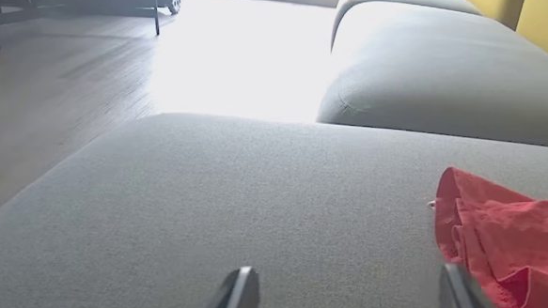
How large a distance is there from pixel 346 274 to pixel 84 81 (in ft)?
5.775

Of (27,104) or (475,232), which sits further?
(27,104)

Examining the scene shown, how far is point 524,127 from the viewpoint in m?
0.679

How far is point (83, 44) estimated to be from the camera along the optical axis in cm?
231.5

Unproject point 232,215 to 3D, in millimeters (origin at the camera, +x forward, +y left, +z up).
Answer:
(343, 30, -45)

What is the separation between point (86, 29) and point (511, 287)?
266.4 cm

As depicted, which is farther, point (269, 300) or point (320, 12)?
point (320, 12)

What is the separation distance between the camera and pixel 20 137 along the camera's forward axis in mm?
1405

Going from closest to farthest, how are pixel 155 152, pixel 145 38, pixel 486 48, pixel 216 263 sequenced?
pixel 216 263 → pixel 155 152 → pixel 486 48 → pixel 145 38

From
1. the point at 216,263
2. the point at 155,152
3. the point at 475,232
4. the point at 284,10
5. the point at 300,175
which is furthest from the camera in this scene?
the point at 284,10

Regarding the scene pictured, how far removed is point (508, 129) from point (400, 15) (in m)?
0.732

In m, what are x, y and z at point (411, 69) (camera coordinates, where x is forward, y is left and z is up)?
(0.816, -0.241, 0.149)

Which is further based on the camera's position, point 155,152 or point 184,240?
point 155,152

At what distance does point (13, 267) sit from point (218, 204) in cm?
13.8

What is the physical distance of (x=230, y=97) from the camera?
5.889 feet

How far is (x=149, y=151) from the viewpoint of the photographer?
0.459m

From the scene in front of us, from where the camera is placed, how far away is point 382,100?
0.722 metres

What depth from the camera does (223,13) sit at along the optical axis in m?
3.222

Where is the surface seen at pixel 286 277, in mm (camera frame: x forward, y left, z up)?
(281, -7, -76)

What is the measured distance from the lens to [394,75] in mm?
784

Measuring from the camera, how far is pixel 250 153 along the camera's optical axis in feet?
1.464

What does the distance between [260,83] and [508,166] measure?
5.214 ft

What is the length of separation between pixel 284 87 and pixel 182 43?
733 mm
